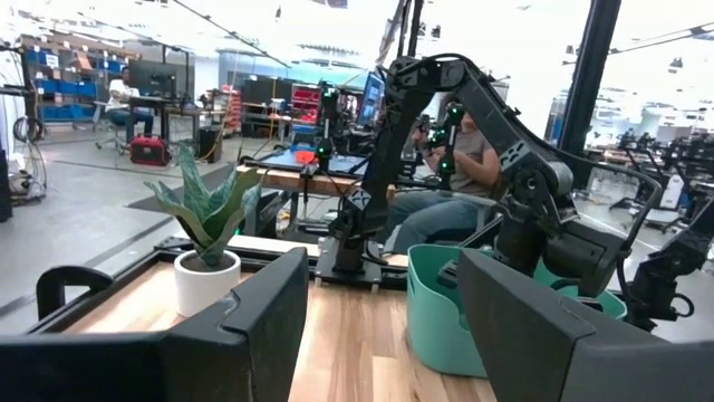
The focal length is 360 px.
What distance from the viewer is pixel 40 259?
90.22 inches

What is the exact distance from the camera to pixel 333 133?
1.803 m

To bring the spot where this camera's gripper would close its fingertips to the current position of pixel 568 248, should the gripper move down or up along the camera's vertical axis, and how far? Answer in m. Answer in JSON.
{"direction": "down", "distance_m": 0.033}

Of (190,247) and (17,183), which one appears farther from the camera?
(17,183)

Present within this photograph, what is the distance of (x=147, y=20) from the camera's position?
4.971 m

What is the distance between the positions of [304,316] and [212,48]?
583.8cm

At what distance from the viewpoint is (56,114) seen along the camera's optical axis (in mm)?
5010

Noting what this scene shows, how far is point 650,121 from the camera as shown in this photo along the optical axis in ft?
14.404

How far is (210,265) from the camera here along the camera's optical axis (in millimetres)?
553

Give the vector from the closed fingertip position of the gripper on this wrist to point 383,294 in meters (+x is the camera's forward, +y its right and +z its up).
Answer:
(0.563, 0.034, -0.149)

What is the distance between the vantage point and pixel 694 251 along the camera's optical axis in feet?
2.088

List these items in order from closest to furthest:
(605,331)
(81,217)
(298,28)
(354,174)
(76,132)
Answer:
1. (605,331)
2. (354,174)
3. (81,217)
4. (298,28)
5. (76,132)

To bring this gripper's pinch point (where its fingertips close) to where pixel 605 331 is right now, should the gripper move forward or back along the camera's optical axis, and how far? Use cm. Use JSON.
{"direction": "back", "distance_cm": 4.8}

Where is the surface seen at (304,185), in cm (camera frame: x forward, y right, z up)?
(169.6, -25.9, 8.5)

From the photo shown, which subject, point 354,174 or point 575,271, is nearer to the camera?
point 575,271

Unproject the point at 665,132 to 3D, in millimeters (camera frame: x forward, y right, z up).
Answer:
(4345, 3728, 872)

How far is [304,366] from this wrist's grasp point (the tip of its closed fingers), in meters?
0.409

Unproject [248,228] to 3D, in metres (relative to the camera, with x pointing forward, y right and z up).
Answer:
(1.893, -0.582, -0.128)

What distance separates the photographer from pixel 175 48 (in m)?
4.998

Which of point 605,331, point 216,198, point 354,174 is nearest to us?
point 605,331

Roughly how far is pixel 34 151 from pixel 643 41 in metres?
6.667

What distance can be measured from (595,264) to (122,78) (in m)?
6.224

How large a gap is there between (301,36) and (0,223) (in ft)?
12.638

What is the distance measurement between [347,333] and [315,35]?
200.81 inches

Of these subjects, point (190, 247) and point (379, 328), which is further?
point (190, 247)

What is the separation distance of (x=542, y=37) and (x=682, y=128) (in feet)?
6.544

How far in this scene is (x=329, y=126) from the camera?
1.782m
